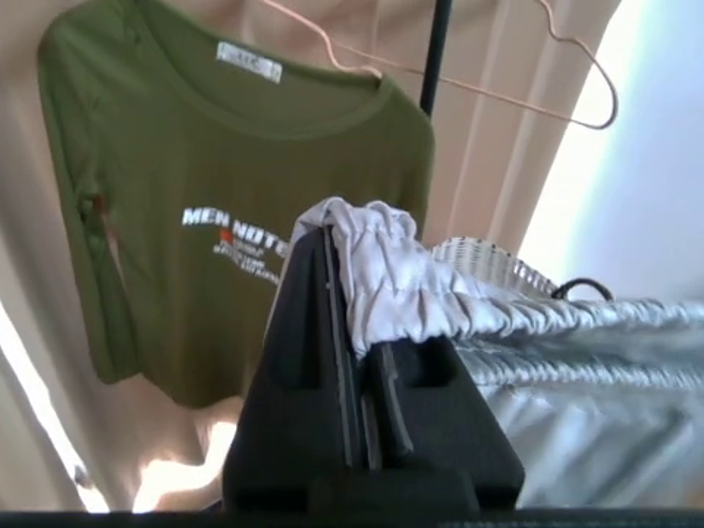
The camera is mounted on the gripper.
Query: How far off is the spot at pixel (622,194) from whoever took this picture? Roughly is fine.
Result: ~132 centimetres
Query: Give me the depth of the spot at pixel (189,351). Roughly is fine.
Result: ~66 centimetres
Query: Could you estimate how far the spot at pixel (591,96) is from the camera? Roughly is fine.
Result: ~124 centimetres
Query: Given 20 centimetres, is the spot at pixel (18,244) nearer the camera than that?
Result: no
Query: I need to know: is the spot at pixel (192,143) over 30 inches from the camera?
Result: no
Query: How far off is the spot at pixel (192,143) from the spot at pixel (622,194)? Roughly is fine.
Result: ~122 centimetres
